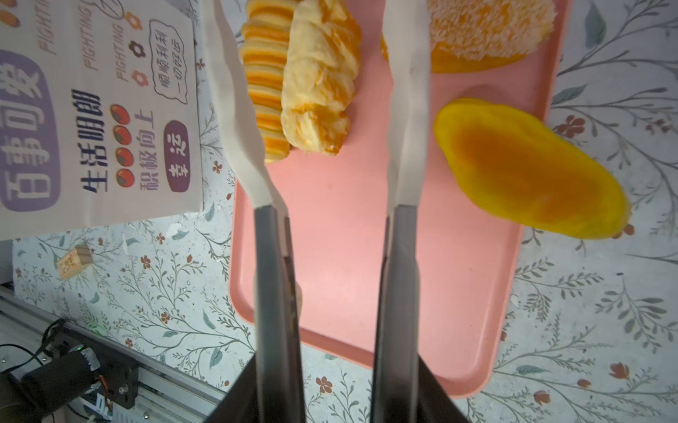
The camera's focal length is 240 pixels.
The distance between the camera and pixel (161, 152) comes out to 237 millimeters.
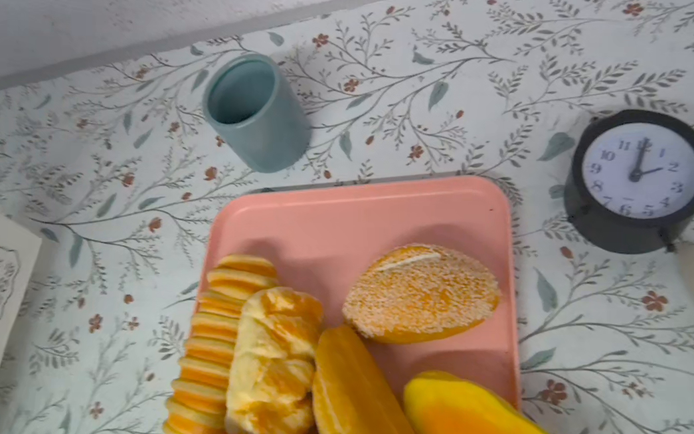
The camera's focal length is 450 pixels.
The distance between the camera and pixel (66, 158) comes out to 555 millimeters.
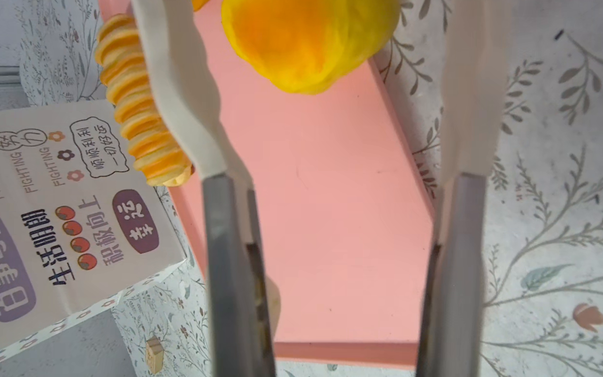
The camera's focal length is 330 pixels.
The distance between the camera and pixel (86, 296) comes out to 340 millimeters.
